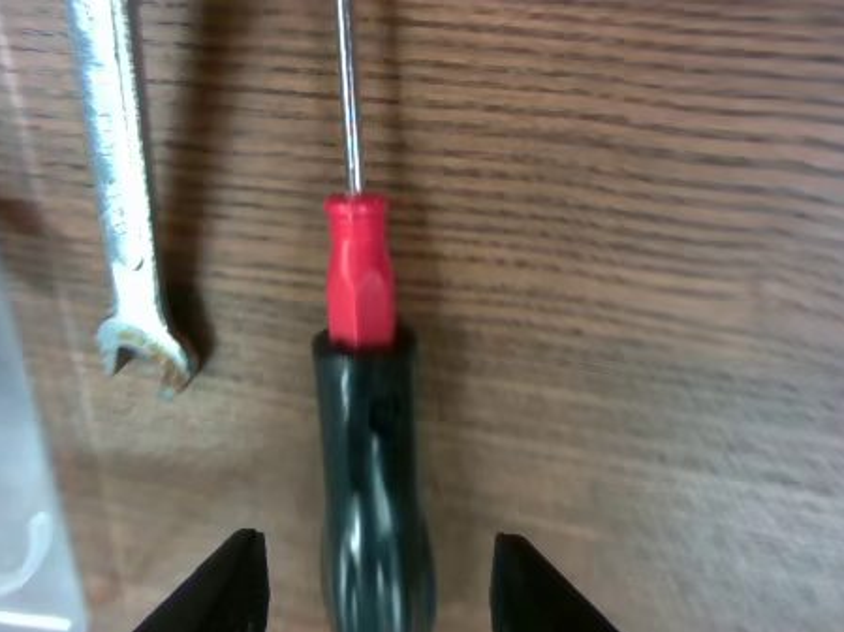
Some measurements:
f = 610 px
Relative to the gripper, is the wrench at 134,331 on the left? (Y/N) Answer: Y
Work out how far the wrench at 134,331 is from the camera's viewpoint. Answer in millimetres. Answer: 113
